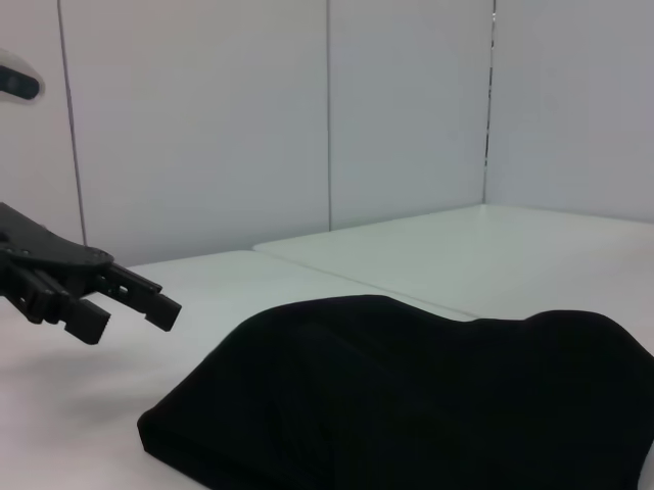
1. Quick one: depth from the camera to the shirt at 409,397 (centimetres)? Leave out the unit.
40.9
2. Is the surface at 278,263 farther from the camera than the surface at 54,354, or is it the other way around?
surface at 278,263
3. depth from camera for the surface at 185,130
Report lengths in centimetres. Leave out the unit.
88.8
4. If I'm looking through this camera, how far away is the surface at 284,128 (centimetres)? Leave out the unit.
98.0
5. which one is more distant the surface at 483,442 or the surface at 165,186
surface at 165,186
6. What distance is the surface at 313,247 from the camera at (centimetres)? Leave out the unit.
93.1
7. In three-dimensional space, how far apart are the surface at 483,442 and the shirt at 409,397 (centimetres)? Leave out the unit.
6.1
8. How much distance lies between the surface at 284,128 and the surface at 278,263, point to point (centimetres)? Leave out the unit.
25.7
